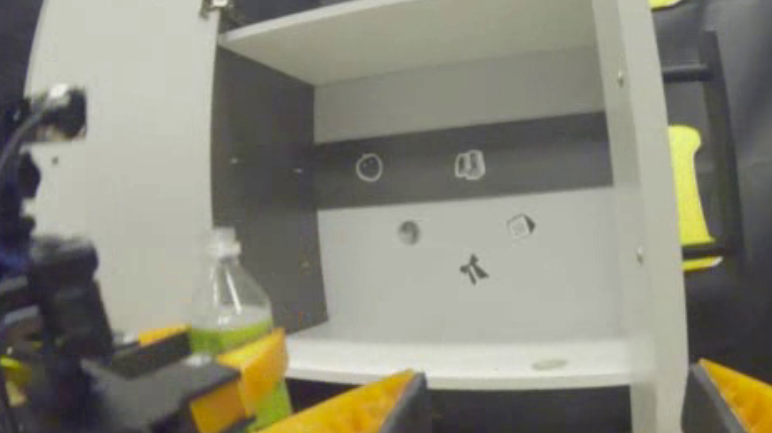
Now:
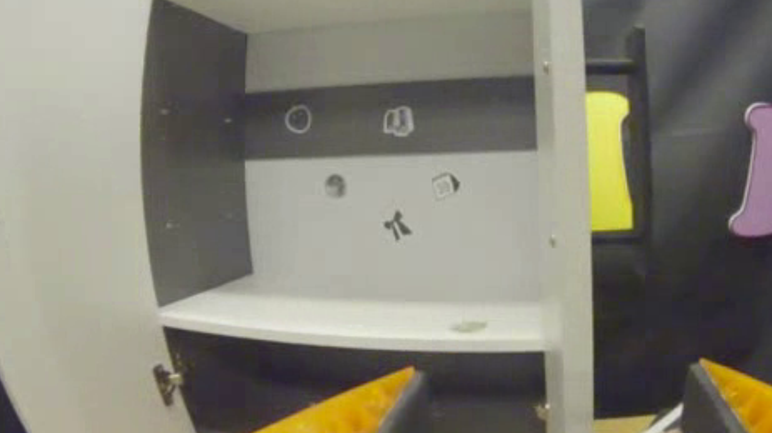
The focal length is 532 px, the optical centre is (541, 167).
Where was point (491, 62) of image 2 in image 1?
[558, 100]
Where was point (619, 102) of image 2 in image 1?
[691, 134]
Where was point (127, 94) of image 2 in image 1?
[193, 139]
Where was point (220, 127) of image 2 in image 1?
[291, 177]
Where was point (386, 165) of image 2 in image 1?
[459, 210]
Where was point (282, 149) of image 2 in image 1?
[354, 197]
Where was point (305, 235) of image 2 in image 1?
[381, 282]
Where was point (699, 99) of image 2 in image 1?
[770, 125]
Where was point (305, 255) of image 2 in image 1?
[381, 302]
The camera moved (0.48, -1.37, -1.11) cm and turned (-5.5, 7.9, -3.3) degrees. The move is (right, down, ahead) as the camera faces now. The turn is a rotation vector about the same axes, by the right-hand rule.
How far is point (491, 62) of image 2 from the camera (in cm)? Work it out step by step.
In image 1: (558, 100)
Lens distortion: too large to triangulate
Estimated depth ≈ 75.1 cm
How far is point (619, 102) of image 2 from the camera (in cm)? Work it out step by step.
In image 1: (691, 134)
Lens distortion: too large to triangulate
Estimated depth ≈ 97.0 cm
